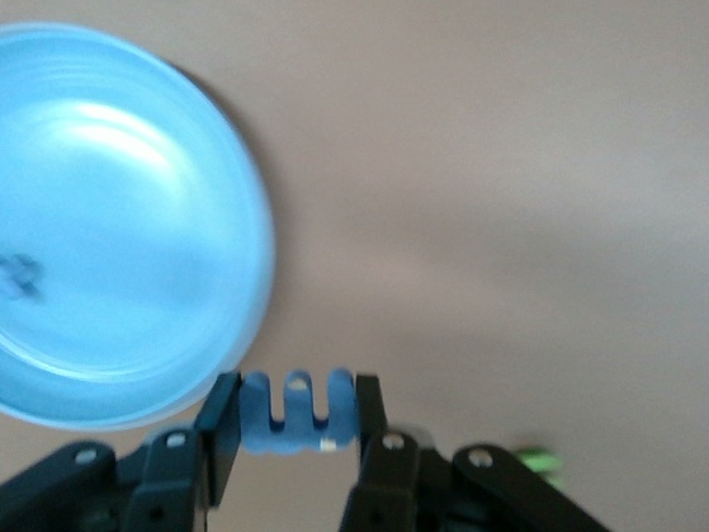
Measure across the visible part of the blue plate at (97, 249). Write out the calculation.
Physical span ≈ 19.5 cm
Edge pixels: (95, 32), (95, 428)
Span in the image = 428 - 32 = 396 px
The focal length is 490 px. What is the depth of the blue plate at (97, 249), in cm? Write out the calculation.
Distance = focal length * physical span / span in the image = 490 * 19.5 / 396 = 24.1 cm
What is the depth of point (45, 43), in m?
0.227
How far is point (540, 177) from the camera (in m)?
0.253
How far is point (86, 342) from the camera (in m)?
0.268
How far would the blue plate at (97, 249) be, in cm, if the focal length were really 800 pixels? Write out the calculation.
Distance = focal length * physical span / span in the image = 800 * 19.5 / 396 = 39.4 cm
